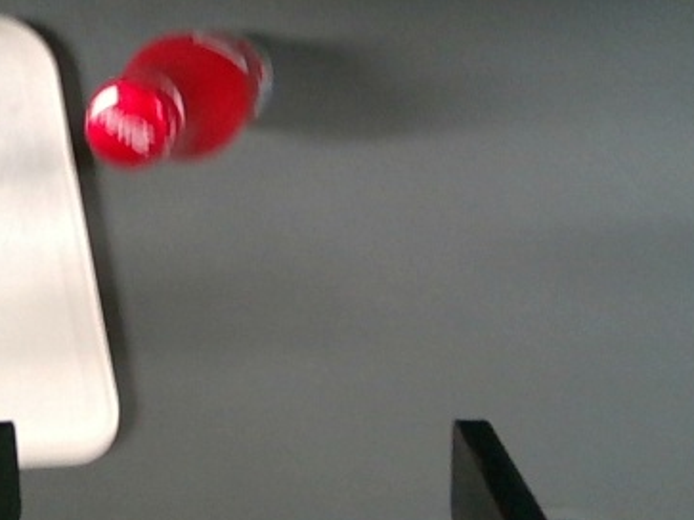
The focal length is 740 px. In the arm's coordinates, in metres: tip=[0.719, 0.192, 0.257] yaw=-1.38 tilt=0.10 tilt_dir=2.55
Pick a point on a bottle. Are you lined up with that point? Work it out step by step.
Bottle: at (194, 86)
Where the gripper would land: (289, 187)
Gap right in the picture ≈ -0.025 m
Gap up in the picture ≈ 0.066 m
Picture right, in the arm's axes = (cos(yaw), sin(yaw)) = (cos(-1.38), sin(-1.38)) = (0.190, -0.982)
Picture up, in the arm's axes = (-sin(yaw), cos(yaw)) = (0.982, 0.190)
Move = gap right × picture right + gap up × picture up = -0.025 × (0.190, -0.982) + 0.066 × (0.982, 0.190) = (0.060, 0.037) m
Target = tip + move = (0.719, 0.192) + (0.060, 0.037) = (0.779, 0.229) m
Distance to move = √(0.060² + 0.037²) = 0.070 m
Lined up (within 0.02 m)? 0.070 ≥ 0.02, so no
